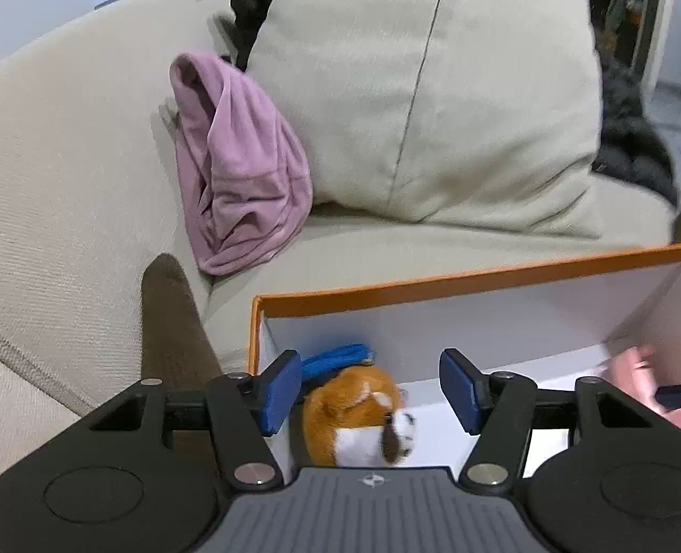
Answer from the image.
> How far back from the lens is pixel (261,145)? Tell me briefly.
Depth: 0.323 m.
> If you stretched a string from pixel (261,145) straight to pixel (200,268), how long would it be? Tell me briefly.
Close to 0.132 m.
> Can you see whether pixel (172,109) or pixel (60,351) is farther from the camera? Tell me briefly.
Pixel (172,109) is the farther one.
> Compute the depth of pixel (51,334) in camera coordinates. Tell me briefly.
Looks like 0.201 m.
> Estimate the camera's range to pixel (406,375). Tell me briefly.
Somewhere near 0.254 m.
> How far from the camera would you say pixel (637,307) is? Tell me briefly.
About 0.230 m.
